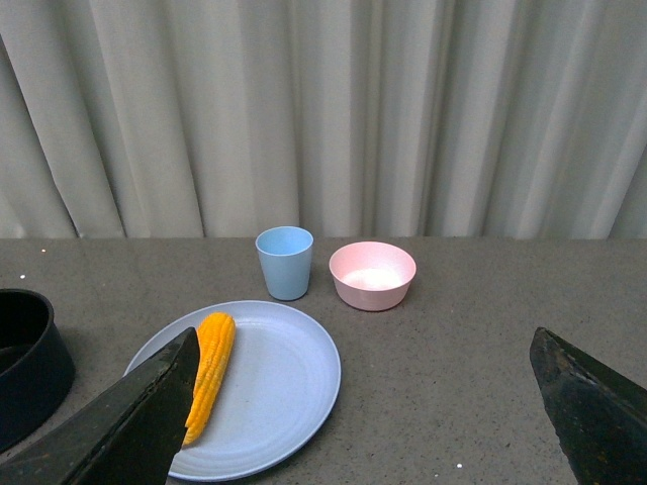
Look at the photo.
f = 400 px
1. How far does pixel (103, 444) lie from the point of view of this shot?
6.2 cm.
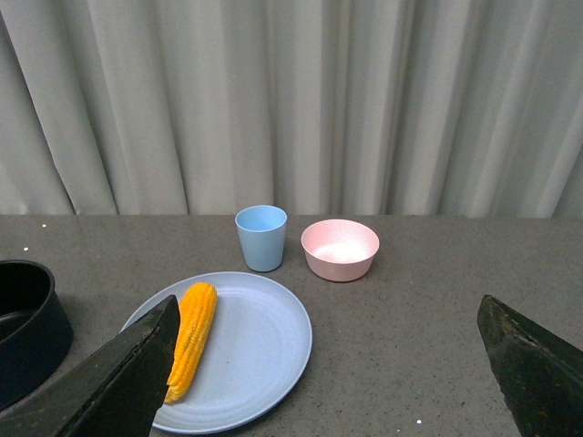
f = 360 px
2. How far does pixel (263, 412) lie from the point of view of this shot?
33.7 cm.
